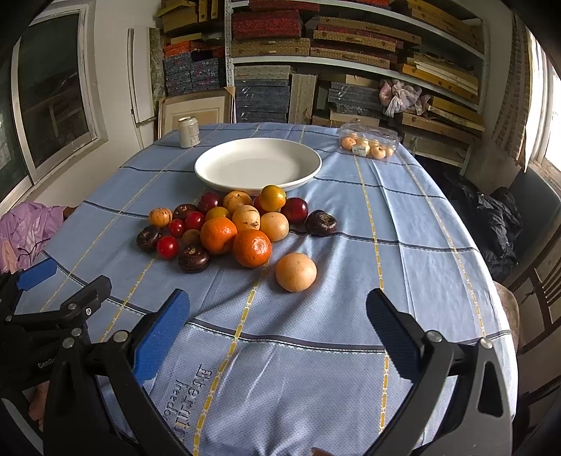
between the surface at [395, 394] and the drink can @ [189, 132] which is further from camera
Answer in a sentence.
Between the surface at [395, 394] and the drink can @ [189, 132], the more distant from the lens is the drink can @ [189, 132].
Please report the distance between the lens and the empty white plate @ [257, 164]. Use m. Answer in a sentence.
The estimated depth of the empty white plate @ [257, 164] from the camera is 0.454 m.
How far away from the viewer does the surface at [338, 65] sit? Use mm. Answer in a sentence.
In camera coordinates, the surface at [338, 65] has a depth of 1032 mm.
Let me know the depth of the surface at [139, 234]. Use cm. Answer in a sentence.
From the lens, the surface at [139, 234] is about 27.3 cm away.
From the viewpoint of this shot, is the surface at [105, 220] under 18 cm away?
No
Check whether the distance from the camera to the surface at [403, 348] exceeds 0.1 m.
No
